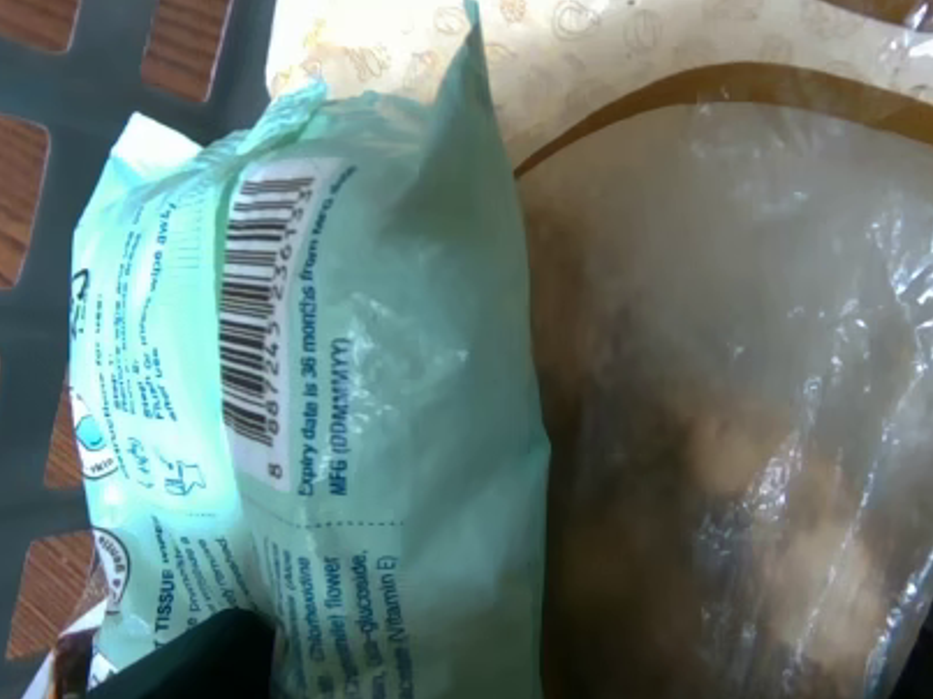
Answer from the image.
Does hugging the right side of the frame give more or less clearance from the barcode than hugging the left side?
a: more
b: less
a
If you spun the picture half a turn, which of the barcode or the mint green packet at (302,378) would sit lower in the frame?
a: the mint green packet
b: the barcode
b
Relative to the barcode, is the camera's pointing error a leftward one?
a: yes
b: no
b
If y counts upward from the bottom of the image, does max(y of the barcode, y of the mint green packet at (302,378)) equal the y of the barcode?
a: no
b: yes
b
